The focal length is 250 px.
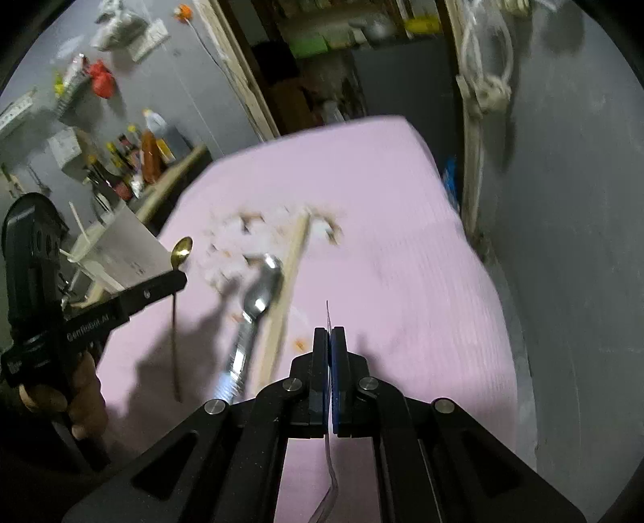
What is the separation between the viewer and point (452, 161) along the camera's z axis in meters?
1.017

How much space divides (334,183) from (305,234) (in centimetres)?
9.4

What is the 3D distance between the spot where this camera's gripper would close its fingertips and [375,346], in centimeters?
5.1

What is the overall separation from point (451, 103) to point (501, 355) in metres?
1.218

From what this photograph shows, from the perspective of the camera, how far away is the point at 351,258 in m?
0.221

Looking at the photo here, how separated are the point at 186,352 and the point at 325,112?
166.7 centimetres

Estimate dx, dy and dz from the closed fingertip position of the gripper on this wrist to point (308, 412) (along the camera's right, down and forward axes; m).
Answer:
(-0.006, 0.009, -0.058)

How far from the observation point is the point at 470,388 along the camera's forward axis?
125 mm

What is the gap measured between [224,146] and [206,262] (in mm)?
671

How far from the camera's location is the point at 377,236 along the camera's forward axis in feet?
0.758

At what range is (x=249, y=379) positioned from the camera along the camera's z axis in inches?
6.78

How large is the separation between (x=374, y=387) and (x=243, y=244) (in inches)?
9.51

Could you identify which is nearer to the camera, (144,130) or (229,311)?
(229,311)

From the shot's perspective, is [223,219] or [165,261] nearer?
[165,261]

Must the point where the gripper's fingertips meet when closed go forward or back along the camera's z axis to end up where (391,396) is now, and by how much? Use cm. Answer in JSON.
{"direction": "back", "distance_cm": 5.7}

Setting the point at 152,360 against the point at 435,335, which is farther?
the point at 152,360

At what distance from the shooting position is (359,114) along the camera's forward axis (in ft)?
4.443

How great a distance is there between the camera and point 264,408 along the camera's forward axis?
6.6 cm

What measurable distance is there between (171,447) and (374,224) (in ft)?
0.780

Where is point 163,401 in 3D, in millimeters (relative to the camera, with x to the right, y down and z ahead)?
(-156, 127, 179)

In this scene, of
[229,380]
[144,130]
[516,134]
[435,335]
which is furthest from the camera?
[144,130]

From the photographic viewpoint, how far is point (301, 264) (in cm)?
23.4

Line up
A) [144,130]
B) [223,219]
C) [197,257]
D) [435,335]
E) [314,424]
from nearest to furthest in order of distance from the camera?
[314,424] → [435,335] → [197,257] → [223,219] → [144,130]

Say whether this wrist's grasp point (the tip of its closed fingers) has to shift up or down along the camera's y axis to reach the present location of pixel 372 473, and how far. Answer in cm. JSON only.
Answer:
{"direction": "down", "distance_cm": 8.6}

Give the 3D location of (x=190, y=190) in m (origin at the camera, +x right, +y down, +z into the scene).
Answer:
(-0.285, -0.173, 0.457)

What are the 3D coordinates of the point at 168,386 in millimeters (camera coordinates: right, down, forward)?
(-151, 112, 188)

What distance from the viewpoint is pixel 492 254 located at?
94.5cm
